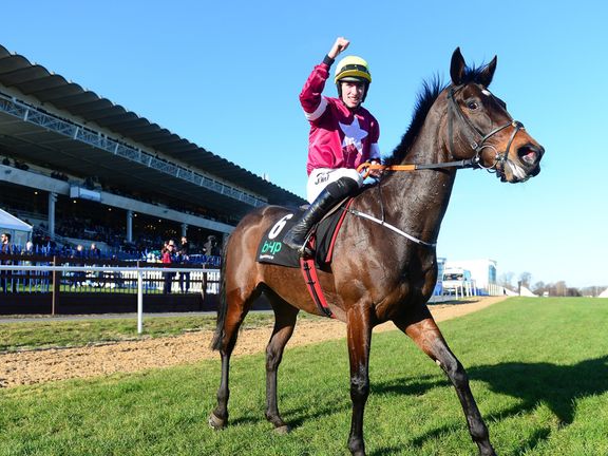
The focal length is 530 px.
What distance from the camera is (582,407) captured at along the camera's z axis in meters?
4.35

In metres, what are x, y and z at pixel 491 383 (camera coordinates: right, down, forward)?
(2.03, 1.68, 5.56)

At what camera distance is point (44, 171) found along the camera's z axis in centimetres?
3946

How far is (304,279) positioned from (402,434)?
4.46ft

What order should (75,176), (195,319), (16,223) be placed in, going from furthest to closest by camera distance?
(75,176) > (16,223) > (195,319)

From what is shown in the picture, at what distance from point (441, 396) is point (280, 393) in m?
1.62

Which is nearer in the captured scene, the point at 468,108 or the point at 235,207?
the point at 468,108

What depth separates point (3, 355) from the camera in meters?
7.88

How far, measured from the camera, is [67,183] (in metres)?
39.1

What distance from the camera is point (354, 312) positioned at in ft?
11.7

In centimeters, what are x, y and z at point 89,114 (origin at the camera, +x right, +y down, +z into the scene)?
(-1536, -815, 3880)

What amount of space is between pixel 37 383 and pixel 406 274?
4.67 meters

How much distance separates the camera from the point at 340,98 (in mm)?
4345

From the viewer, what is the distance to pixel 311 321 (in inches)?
614

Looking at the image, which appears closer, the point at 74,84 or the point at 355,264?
the point at 355,264

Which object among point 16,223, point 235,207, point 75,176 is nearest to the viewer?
point 16,223

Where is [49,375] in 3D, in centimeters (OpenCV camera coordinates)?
(-306, 177, 654)

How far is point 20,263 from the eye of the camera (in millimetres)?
14026

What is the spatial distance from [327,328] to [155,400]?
8.27 meters

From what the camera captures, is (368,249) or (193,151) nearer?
(368,249)

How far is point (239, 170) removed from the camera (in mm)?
55366

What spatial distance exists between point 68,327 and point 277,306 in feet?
25.6

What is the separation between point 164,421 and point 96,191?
3887 cm
